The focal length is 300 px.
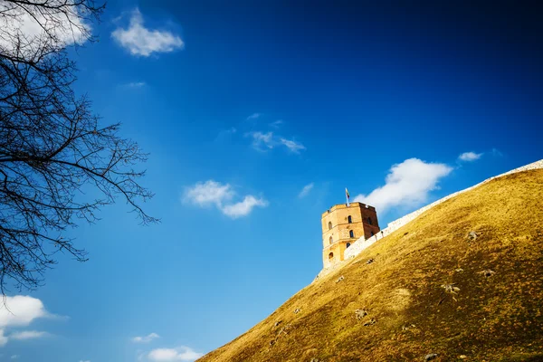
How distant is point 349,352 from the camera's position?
52.3ft

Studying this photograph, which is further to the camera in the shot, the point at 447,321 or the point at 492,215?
the point at 492,215

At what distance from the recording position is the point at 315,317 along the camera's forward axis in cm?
2422

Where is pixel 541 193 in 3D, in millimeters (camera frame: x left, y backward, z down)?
(-21910, -24062, 991)

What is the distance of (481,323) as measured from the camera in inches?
523

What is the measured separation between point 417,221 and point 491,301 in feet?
73.4

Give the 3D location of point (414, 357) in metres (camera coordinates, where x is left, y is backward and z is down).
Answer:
(-6.25, -12.92, 7.67)

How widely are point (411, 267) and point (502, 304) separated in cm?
851

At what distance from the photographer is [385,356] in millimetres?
14023

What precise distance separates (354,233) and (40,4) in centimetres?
5479

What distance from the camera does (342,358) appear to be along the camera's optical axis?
51.6 feet

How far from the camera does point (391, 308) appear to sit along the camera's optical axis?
18344mm

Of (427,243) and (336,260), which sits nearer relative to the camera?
(427,243)

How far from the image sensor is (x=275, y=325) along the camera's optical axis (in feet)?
98.3

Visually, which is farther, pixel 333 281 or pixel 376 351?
pixel 333 281

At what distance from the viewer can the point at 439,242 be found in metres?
24.2

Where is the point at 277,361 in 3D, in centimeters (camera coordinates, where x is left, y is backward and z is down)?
(-40, -2034, 1238)

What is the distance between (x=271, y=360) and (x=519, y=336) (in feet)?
49.5

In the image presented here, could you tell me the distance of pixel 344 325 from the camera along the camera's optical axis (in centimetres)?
1998

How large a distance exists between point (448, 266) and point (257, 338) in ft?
62.5

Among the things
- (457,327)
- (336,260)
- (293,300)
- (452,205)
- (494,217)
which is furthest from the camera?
(336,260)

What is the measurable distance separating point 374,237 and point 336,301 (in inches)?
817

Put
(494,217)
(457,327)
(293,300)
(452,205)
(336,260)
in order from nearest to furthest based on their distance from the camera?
(457,327) → (494,217) → (452,205) → (293,300) → (336,260)
